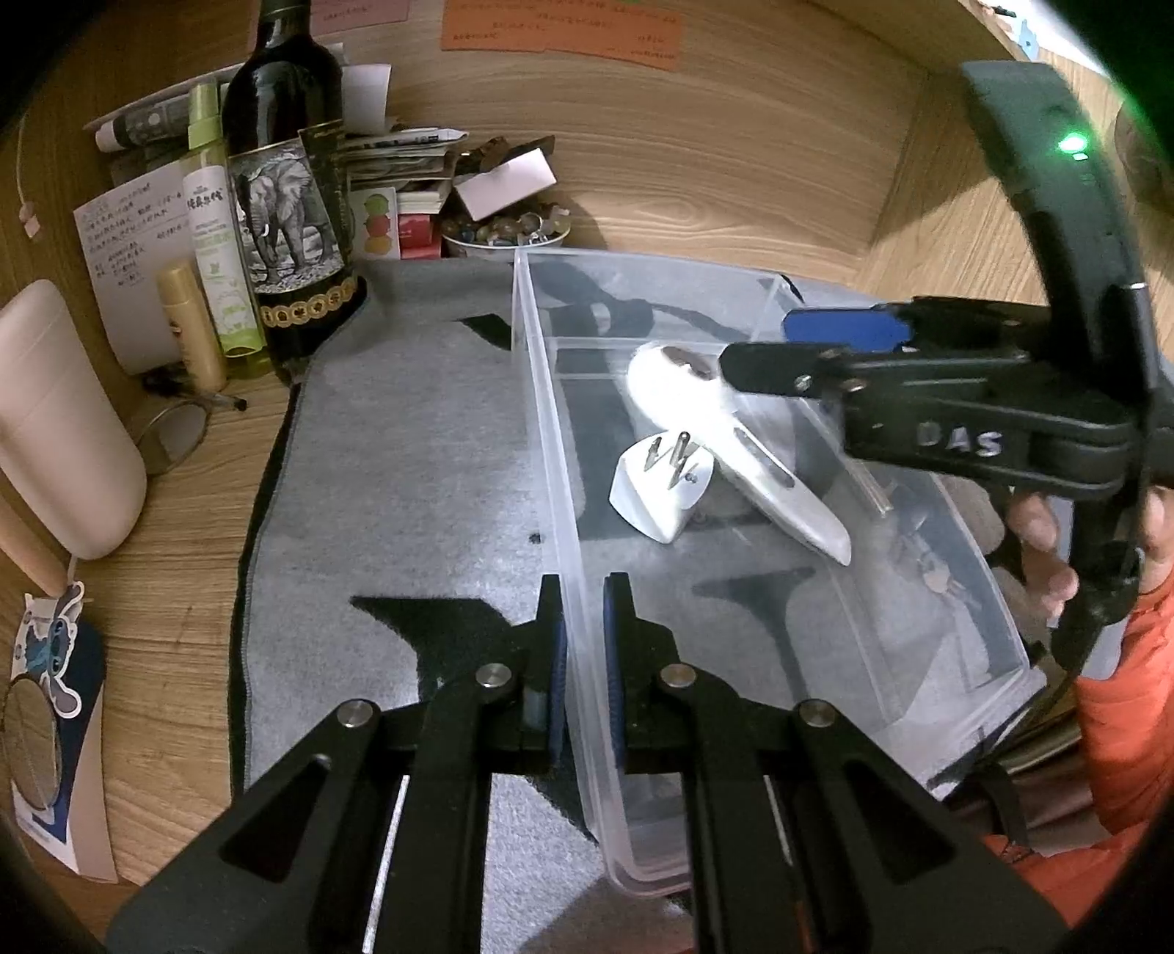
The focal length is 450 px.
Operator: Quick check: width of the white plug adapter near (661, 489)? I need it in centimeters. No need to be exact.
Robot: 4 cm.
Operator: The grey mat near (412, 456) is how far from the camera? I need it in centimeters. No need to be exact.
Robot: 21 cm.
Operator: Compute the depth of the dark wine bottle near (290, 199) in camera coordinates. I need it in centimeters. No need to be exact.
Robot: 16 cm.
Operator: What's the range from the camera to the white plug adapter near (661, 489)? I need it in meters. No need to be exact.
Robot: 0.18 m.
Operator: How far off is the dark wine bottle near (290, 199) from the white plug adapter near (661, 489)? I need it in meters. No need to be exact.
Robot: 0.23 m.
